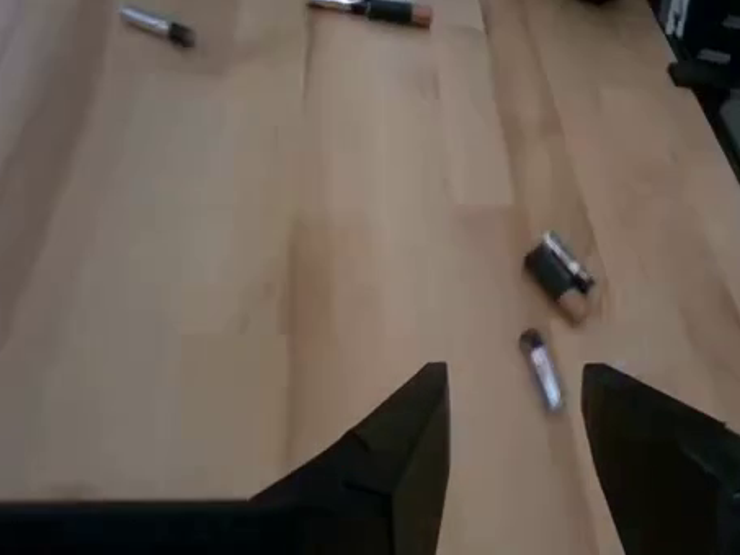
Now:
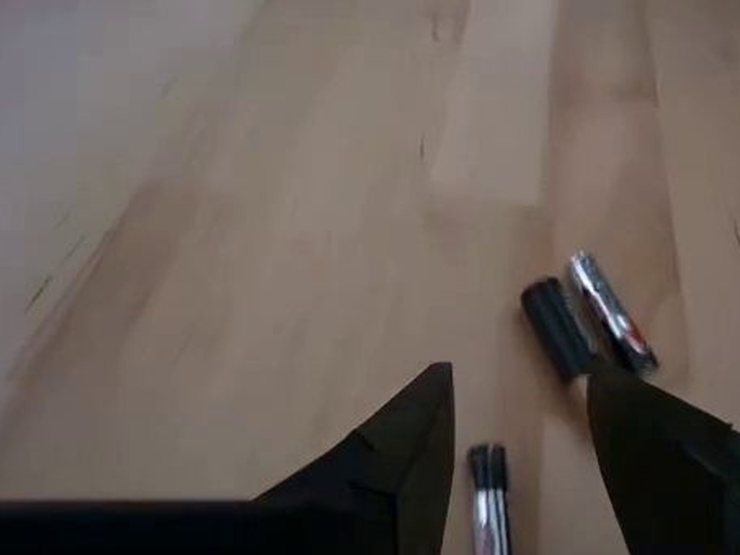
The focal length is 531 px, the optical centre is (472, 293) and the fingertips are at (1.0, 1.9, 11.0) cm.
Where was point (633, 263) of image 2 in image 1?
[572, 234]
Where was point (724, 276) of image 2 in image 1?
[617, 236]
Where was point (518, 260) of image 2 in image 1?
[512, 240]
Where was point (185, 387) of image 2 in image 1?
[374, 334]
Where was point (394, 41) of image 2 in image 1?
[401, 104]
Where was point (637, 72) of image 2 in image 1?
[548, 114]
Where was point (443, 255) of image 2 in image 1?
[475, 242]
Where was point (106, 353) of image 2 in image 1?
[324, 321]
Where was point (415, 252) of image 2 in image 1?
[460, 243]
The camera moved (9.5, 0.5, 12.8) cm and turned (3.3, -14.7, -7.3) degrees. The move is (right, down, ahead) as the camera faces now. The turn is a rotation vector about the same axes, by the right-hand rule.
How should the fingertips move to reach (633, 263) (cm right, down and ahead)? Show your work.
In image 1: (572, 234)
Lens distortion: small
Corrected for the turn = (572, 234) rotated by (-3.3, 14.7, 7.3) degrees = (728, 285)
Disparity in x = 728 - 633 = 95 px
Pixels from centre = 728 - 472 = 256 px
Depth = (focal length * move right - pixels from centre * move ahead) / disparity = (531 * 9.5 - 256 * 12.8) / 95 = (5044.5 - 3276.8) / 95 = 1767.7 / 95 = 18.6 cm
Right of the camera = (x - centre x) * depth / focal length = (633 - 472) * 18.6 / 531 = 5.6 cm
Down from the camera = (y - centre y) * depth / focal length = (263 - 293) * 18.6 / 531 = -1.1 cm
From the fingertips = (right, down, depth) - fingertips = (5.6, -1.1, 18.6) - (1.0, 1.9, 11.0) = (4.6, -3.0, 7.6) cm
If I closed now, would that point be between the fingertips? no
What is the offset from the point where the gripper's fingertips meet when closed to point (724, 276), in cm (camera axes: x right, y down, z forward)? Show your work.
In image 1: (617, 236)
Lens distortion: small
Corrected for the turn = (617, 236) rotated by (-3.3, 14.7, 7.3) degrees = (782, 292)
Disparity in x = 782 - 724 = 58 px
Pixels from centre = 782 - 472 = 310 px
Depth = (focal length * move right - pixels from centre * move ahead) / disparity = (531 * 9.5 - 310 * 12.8) / 58 = (5044.5 - 3968) / 58 = 1076.5 / 58 = 18.6 cm
Right of the camera = (x - centre x) * depth / focal length = (724 - 472) * 18.6 / 531 = 8.8 cm
Down from the camera = (y - centre y) * depth / focal length = (276 - 293) * 18.6 / 531 = -0.6 cm
From the fingertips = (right, down, depth) - fingertips = (8.8, -0.6, 18.6) - (1.0, 1.9, 11.0) = (7.8, -2.5, 7.6) cm
If I closed now, would that point be between the fingertips? no
